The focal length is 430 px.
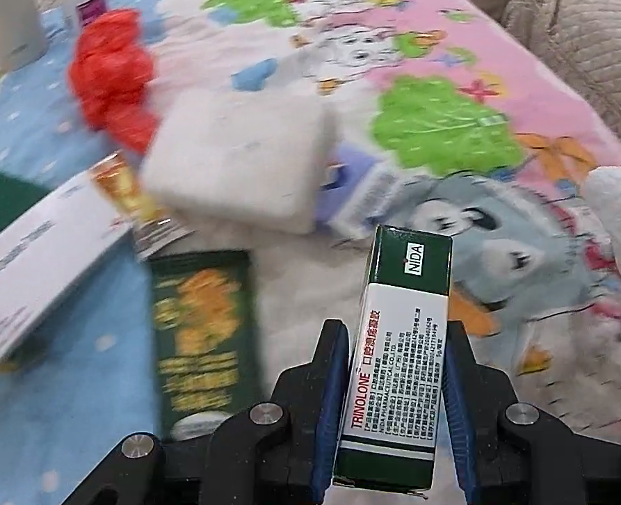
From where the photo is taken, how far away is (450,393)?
9.2cm

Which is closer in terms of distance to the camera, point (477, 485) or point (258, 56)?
point (477, 485)

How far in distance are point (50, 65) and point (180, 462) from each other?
1.256 feet

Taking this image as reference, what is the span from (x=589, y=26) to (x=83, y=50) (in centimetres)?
102.9

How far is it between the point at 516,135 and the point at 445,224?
92 millimetres

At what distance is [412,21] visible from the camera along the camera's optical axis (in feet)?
1.070

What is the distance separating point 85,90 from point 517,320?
0.278 m

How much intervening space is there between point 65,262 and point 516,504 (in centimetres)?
18.6

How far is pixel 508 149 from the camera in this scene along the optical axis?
236 millimetres

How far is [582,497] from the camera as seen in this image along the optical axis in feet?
0.160

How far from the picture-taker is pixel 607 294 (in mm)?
174

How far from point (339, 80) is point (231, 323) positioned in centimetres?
18.3

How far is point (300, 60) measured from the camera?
0.286 meters

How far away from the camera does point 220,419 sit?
0.151 metres

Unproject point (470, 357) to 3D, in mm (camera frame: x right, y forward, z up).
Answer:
(37, 94, -25)

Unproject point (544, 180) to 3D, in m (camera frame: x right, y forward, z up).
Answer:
(0.136, 0.222, 0.042)

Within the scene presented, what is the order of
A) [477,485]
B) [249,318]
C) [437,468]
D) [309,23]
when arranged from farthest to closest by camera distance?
1. [309,23]
2. [249,318]
3. [437,468]
4. [477,485]

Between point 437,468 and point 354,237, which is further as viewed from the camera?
point 354,237

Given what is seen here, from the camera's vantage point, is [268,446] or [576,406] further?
[576,406]

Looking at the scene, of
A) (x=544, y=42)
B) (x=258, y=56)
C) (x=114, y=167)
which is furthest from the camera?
(x=544, y=42)

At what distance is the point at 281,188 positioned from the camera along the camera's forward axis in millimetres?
172

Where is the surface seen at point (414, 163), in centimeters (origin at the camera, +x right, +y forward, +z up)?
(5.8, 23.1, 5.0)

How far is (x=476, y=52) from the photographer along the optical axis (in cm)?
29.8
